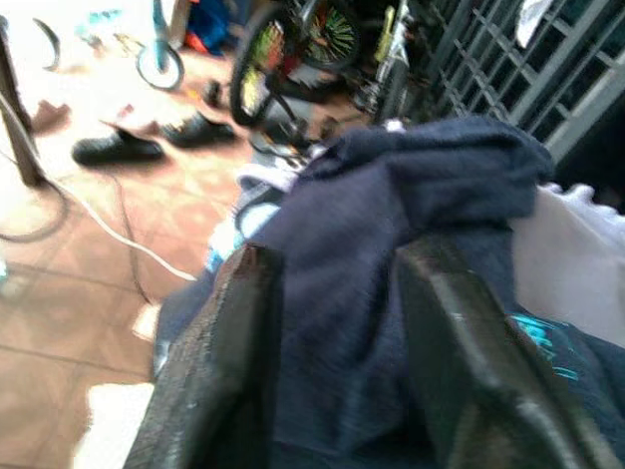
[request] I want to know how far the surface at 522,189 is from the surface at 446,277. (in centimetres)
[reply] 18cm
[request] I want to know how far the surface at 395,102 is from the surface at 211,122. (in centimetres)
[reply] 63cm
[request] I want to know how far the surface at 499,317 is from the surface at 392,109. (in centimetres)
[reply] 138cm
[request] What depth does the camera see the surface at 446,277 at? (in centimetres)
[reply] 8cm
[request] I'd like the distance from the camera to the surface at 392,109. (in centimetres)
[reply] 135cm
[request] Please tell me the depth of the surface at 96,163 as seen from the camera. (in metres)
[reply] 1.18m
